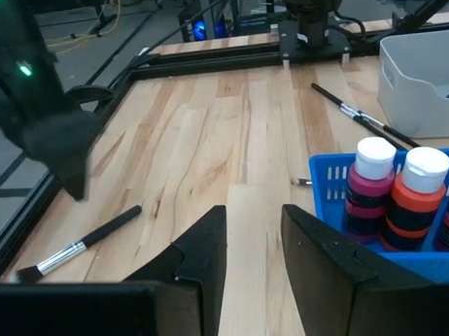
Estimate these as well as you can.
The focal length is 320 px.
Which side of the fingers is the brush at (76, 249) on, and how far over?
Probably 17.2 centimeters left.
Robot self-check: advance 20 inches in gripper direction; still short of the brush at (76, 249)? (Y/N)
N
